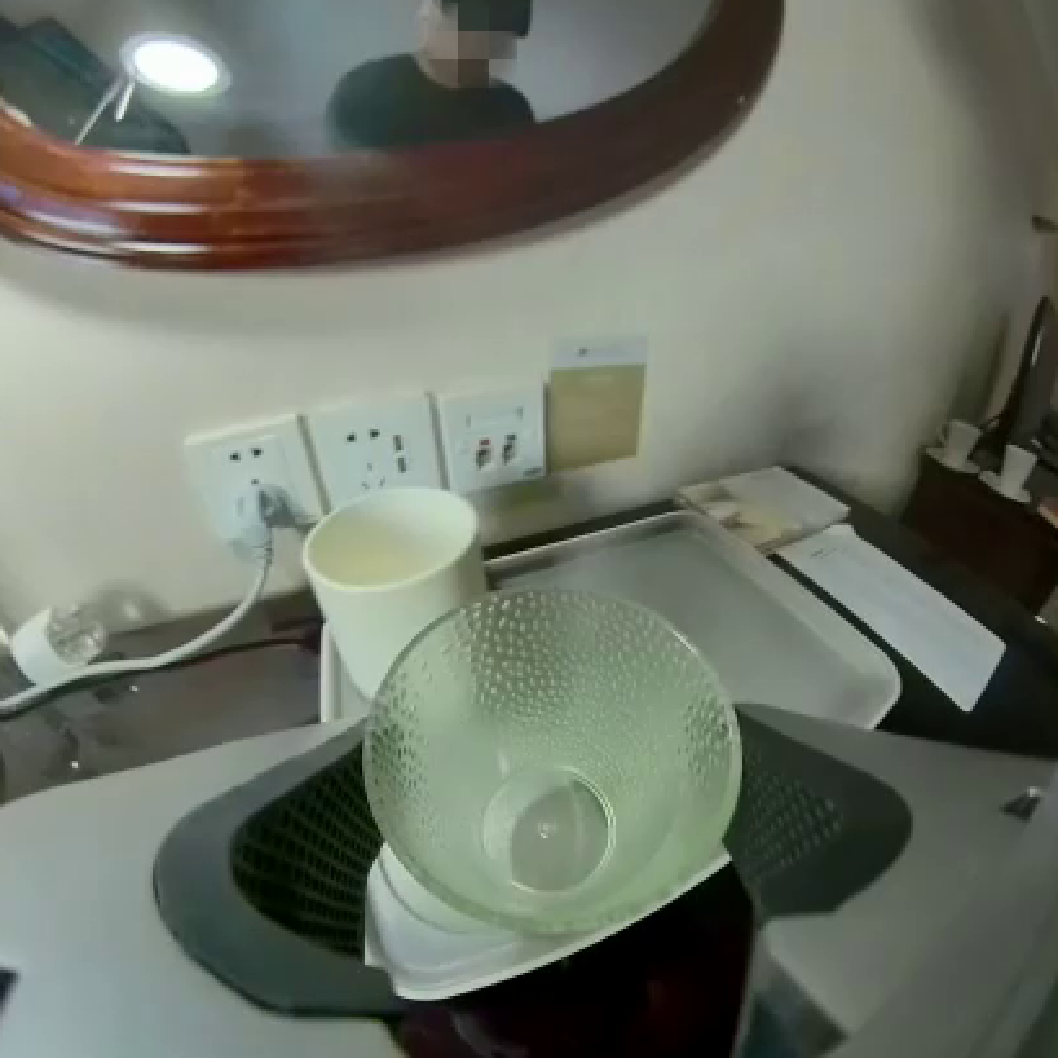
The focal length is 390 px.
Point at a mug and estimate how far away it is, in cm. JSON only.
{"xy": [394, 567], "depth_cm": 20.0}
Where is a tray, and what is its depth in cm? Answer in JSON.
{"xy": [761, 604], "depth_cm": 26.8}
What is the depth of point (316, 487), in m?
0.274
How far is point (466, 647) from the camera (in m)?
0.092
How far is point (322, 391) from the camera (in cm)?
25.1
